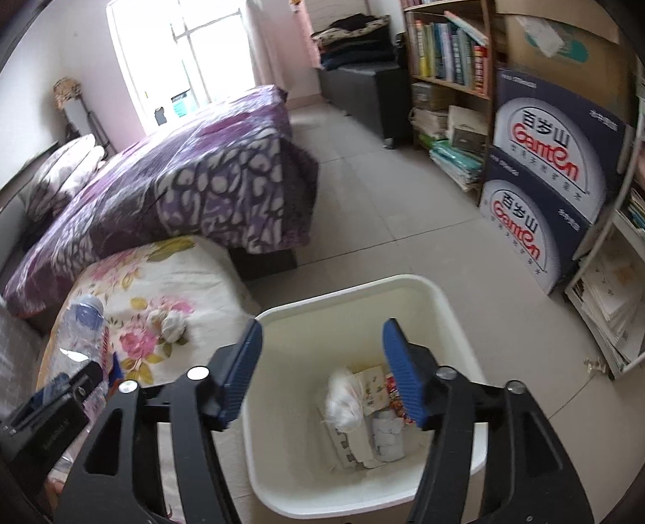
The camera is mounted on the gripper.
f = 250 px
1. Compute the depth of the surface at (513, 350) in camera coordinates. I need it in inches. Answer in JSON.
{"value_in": 15.9}
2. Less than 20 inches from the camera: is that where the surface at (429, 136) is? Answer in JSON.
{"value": false}
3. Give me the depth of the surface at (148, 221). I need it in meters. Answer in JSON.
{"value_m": 0.453}
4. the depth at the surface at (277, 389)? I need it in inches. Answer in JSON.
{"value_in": 11.1}
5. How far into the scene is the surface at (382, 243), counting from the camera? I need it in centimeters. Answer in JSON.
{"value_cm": 68.5}
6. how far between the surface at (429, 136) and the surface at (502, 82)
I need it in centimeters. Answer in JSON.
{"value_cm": 49.2}
